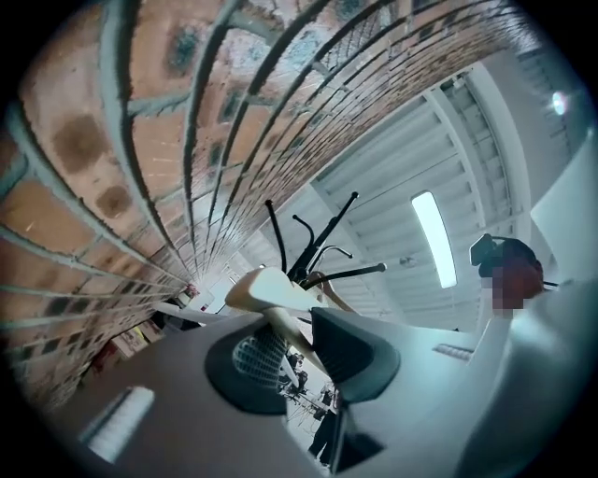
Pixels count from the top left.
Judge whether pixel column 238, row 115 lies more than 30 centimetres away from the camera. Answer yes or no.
No.
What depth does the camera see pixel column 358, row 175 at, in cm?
Around 145.4 centimetres.
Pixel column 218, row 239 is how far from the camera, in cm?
Around 64.1 centimetres.
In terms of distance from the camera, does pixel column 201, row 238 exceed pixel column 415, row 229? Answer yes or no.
No.
